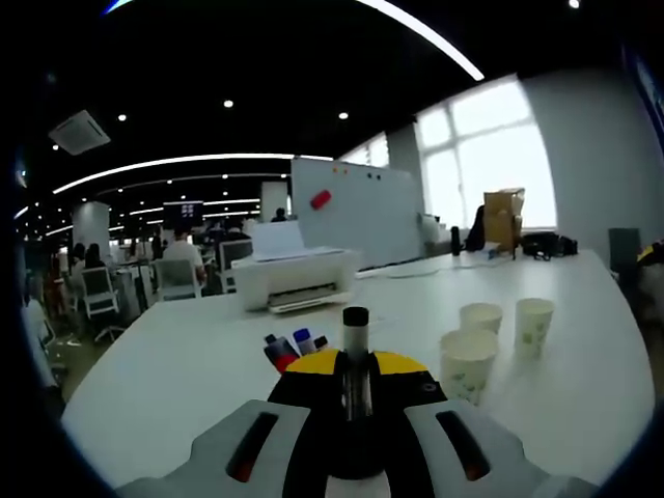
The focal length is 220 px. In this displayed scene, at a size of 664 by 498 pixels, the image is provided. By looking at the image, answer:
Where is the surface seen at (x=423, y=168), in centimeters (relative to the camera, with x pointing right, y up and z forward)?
(101.7, 113.7, 278.8)

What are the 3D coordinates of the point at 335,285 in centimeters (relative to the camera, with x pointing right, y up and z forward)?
(-5.5, -12.9, 77.7)

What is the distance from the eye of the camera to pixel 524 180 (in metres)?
1.629

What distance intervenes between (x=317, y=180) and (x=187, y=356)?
3.175 feet

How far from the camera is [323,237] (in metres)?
1.089

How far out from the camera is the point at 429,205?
2.819 meters

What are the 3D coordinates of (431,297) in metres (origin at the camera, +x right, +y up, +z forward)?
(0.245, -0.144, 0.627)

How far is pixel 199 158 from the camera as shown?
9.606ft

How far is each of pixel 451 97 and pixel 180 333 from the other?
320.2 centimetres

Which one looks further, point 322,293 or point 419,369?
point 322,293

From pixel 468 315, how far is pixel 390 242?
1072mm

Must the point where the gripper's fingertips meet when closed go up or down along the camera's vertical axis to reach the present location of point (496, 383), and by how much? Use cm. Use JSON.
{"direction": "down", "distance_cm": 12.8}

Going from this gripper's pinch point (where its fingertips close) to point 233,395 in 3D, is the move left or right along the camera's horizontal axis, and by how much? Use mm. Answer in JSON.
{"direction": "left", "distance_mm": 163}

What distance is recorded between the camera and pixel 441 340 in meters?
0.216

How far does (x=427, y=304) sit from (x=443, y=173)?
2489mm

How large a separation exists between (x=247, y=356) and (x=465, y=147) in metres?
2.819

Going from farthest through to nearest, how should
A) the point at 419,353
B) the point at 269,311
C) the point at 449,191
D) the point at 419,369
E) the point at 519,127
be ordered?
the point at 449,191, the point at 519,127, the point at 269,311, the point at 419,353, the point at 419,369

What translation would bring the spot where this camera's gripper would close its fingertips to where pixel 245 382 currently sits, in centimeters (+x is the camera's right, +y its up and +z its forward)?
(-16.0, -15.3, 13.8)

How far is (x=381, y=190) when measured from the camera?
129.3cm

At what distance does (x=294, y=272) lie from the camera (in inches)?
25.96

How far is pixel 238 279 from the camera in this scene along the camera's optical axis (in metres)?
0.556

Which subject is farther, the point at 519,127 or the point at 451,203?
the point at 451,203

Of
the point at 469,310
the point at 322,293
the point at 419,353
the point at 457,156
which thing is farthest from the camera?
the point at 457,156

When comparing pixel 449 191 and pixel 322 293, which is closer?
pixel 322 293

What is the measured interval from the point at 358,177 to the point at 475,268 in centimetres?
80.3

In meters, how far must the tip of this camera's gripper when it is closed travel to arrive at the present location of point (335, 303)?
0.555

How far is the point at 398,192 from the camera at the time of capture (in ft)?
4.507
